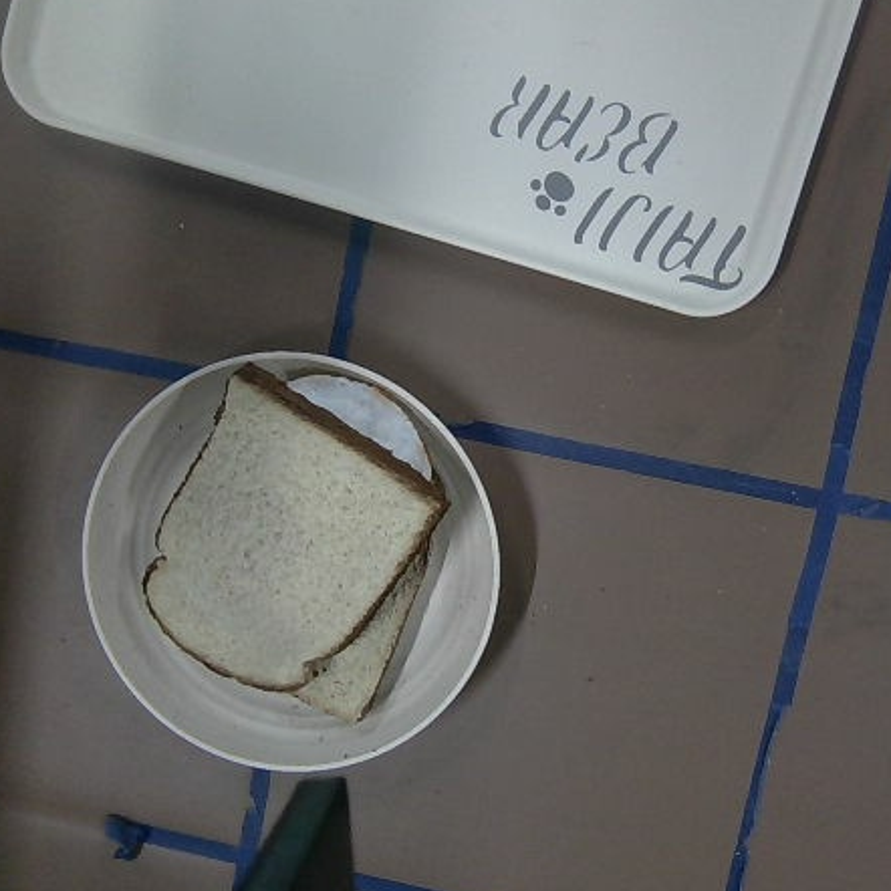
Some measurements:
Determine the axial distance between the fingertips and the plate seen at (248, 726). 11.3 inches
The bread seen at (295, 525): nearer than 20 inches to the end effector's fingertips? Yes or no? yes
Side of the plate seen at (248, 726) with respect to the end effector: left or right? left
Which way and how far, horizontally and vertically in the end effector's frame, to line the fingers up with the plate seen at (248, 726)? left by 6.5 inches; down by 4.2 inches
